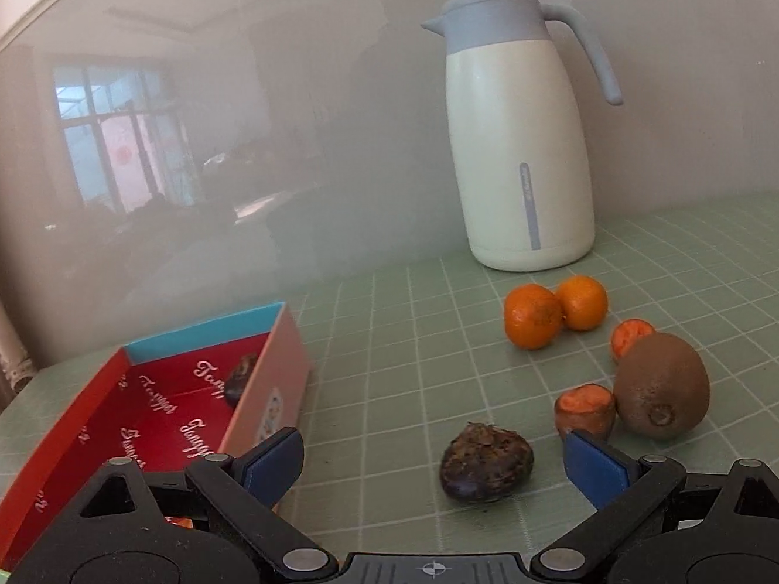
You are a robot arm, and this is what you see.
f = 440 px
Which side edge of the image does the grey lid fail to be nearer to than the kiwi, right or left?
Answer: right
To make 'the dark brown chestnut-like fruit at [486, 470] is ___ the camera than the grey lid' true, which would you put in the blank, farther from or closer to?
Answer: closer to
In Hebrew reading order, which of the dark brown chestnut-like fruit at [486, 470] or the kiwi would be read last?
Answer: the dark brown chestnut-like fruit
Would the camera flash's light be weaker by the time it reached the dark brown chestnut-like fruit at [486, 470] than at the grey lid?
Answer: no
